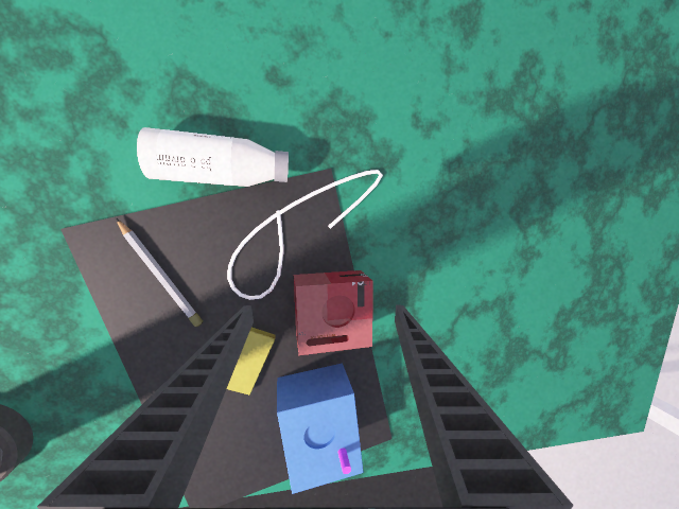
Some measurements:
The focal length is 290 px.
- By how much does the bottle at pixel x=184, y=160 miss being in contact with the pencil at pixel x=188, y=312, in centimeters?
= 5.7
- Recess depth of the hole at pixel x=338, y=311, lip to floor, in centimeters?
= 0.6
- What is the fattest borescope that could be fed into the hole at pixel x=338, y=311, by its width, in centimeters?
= 3.7
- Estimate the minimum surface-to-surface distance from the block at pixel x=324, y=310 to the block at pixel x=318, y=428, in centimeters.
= 4.6
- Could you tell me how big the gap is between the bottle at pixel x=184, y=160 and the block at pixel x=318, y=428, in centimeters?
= 23.4
